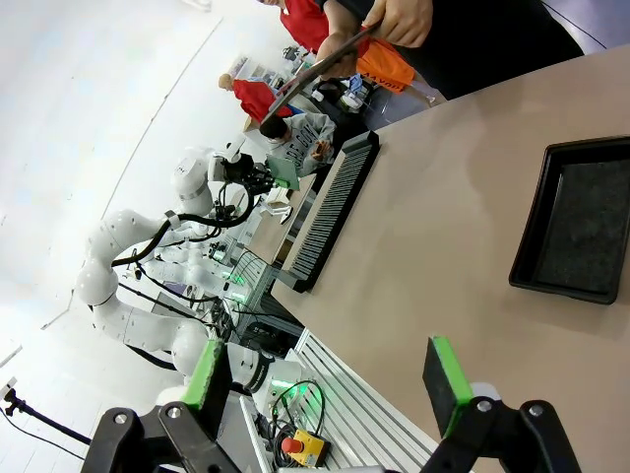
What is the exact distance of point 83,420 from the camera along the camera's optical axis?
2576 millimetres

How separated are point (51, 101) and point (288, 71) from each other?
3.834 m

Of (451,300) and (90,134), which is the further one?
(90,134)

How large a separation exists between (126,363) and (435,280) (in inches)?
188.39

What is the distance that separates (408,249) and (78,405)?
3703mm

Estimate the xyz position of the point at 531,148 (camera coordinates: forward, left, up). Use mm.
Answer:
(435, -312, 139)

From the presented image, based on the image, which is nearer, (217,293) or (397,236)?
(397,236)

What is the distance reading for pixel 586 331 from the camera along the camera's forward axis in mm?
264

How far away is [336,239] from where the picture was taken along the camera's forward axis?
36.02 inches

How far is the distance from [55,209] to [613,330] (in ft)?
18.961

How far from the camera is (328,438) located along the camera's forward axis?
31.15 inches

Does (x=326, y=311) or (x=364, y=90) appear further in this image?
(x=364, y=90)

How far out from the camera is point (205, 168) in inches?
37.94

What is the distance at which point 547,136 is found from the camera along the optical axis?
1.343 ft

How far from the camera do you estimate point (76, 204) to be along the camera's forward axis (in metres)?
4.359

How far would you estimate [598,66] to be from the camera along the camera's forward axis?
343 mm

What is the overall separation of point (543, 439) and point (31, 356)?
174.65 inches

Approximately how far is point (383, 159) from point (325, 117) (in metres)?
2.147

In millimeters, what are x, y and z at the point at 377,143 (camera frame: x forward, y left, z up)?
(946, -170, 280)

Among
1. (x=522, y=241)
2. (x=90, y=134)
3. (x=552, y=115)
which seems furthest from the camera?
(x=90, y=134)

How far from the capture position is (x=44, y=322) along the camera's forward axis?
3640 millimetres

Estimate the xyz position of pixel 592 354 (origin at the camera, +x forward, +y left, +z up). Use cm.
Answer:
(24.7, -25.7, -10.2)

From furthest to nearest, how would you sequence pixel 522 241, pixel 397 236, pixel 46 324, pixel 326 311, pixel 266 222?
1. pixel 46 324
2. pixel 266 222
3. pixel 326 311
4. pixel 397 236
5. pixel 522 241
